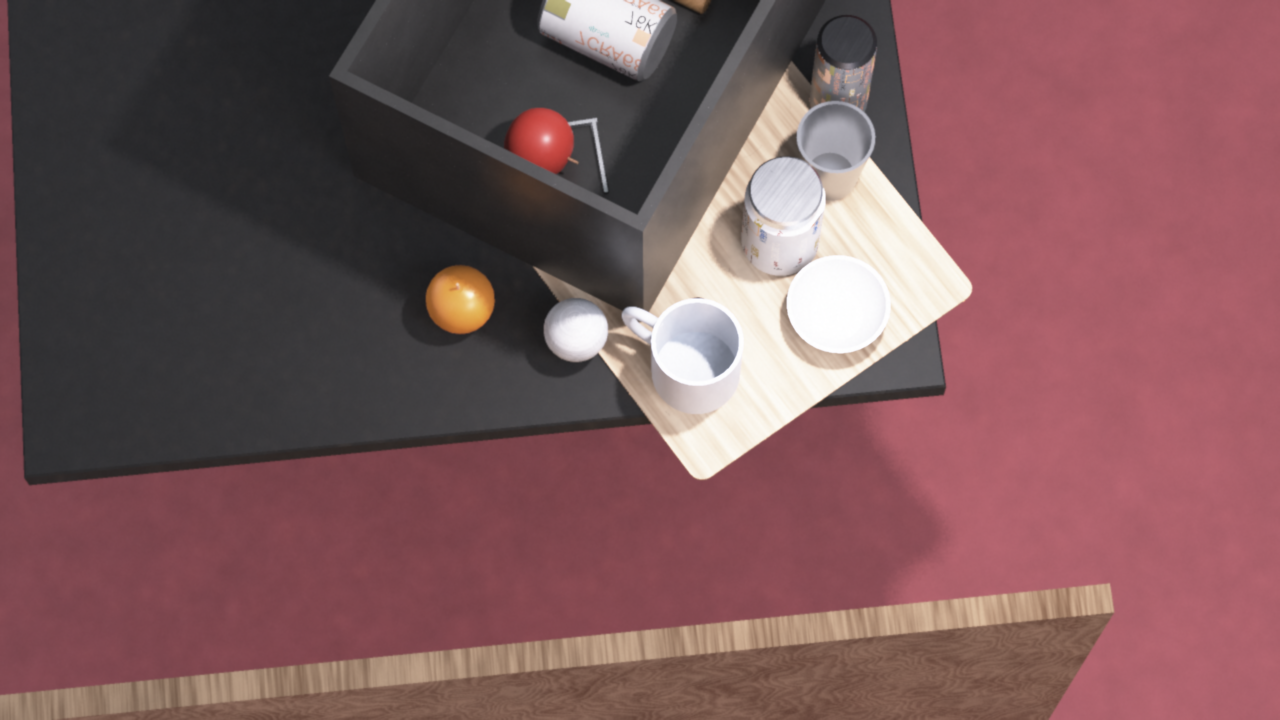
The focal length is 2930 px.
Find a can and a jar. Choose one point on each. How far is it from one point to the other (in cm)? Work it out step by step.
Can: at (843, 62), depth ≈ 256.4 cm
Jar: at (782, 216), depth ≈ 252.9 cm
Offset in the image plane ≈ 14.7 cm
Depth offset = 256.4 − 252.9 = 3.5 cm
Distance = √(offset in the image plane² + depth offset²) = √(14.7² + 3.5²) = 15.1 cm
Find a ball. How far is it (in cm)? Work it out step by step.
Position in the image: (575, 329)
Opposite edges: (544, 330), (607, 330)
Span in the image = 607 − 544 = 63 px
Actual span ≈ 5.5 cm
Distance = focal length × actual span / span in the image = 2930 × 5.5 / 63 = 255.8 cm
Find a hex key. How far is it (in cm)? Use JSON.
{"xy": [597, 149], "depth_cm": 267.4}
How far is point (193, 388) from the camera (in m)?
2.613
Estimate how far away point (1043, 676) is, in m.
2.128
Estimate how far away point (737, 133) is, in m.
2.624
